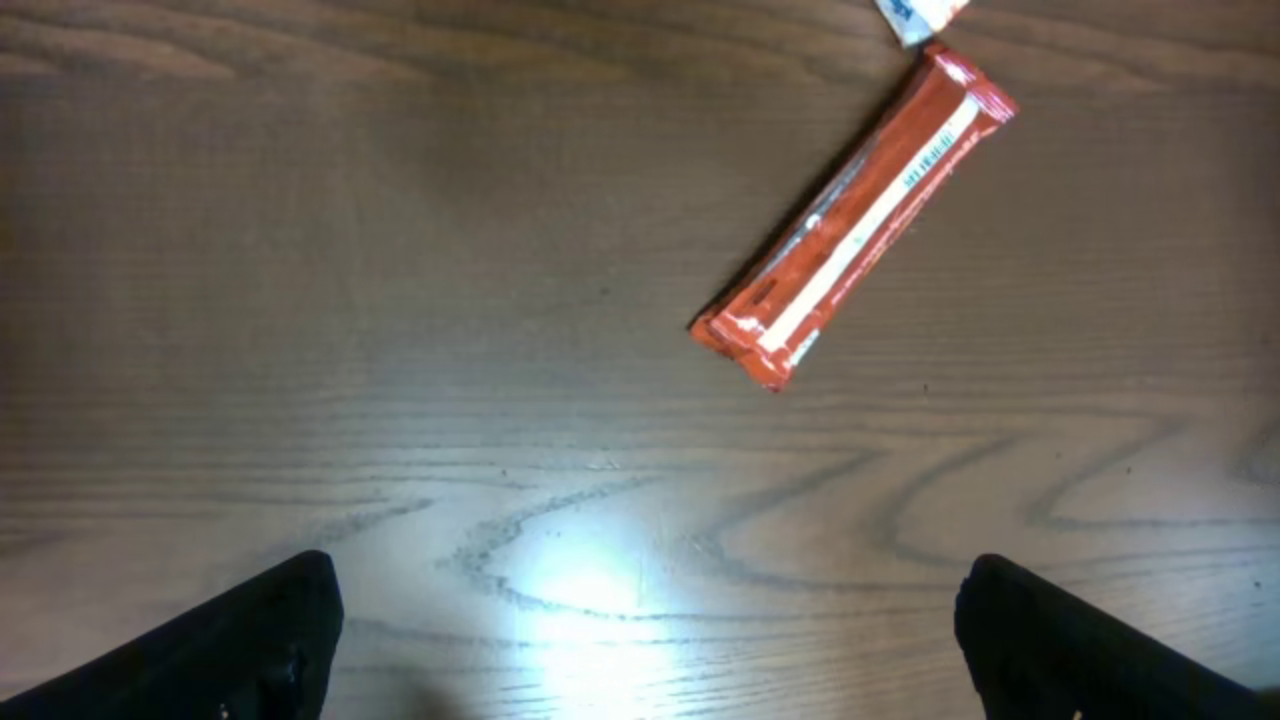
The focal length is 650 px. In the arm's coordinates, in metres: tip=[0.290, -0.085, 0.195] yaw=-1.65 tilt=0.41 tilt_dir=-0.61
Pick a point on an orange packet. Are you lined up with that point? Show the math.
Orange packet: at (763, 327)
Where the gripper would land: (544, 387)
Offset right in the image: about 0.097 m
Offset up in the image: about 0.029 m
Image right, in the arm's axes = (cos(yaw), sin(yaw)) = (cos(-1.65), sin(-1.65)) = (-0.079, -0.997)
Image up, in the arm's axes = (-sin(yaw), cos(yaw)) = (0.997, -0.079)
Move = offset right * image right + offset up * image up = 0.097 * (-0.079, -0.997) + 0.029 * (0.997, -0.079) = (0.021, -0.099) m
Goal = tip + move = (0.290, -0.085) + (0.021, -0.099) = (0.311, -0.184) m
Length of the move = sqrt(0.021^2 + (-0.099)^2) = 0.101 m
Lined up (within 0.02 m)? 0.101 >= 0.02, so no
